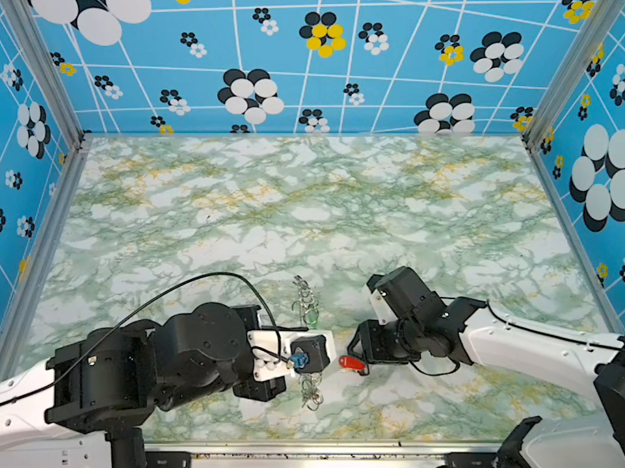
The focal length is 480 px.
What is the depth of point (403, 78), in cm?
112.1
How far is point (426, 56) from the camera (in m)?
1.093
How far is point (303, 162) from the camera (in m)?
1.168
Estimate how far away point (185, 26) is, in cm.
102.4
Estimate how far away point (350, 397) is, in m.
0.832
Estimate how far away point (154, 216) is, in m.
1.071
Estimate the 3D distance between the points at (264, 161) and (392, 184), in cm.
31.1
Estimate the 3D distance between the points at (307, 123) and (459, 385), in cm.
68.8
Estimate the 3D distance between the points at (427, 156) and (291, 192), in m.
0.360
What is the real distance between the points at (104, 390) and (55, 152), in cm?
91.0
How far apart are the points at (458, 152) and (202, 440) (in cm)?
86.1
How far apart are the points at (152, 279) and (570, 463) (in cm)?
73.9
